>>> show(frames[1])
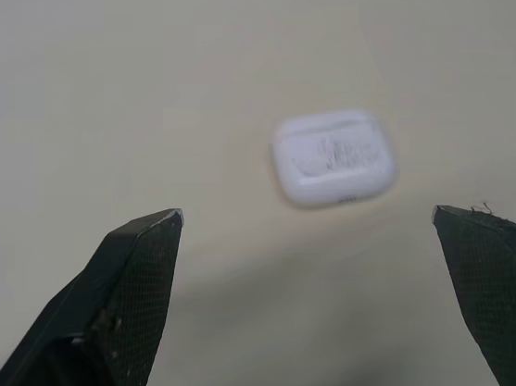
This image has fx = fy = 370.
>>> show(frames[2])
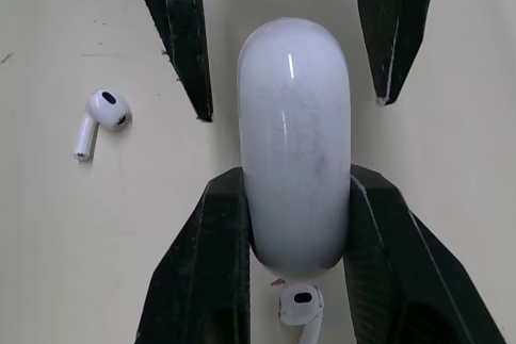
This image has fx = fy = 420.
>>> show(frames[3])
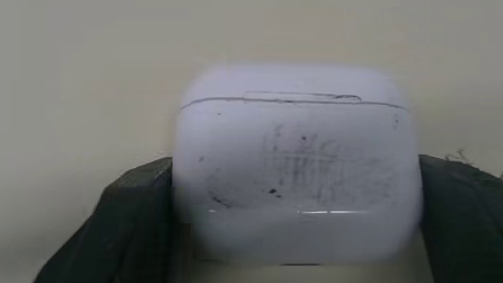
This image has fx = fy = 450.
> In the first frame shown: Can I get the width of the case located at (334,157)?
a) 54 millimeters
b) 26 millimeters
a)
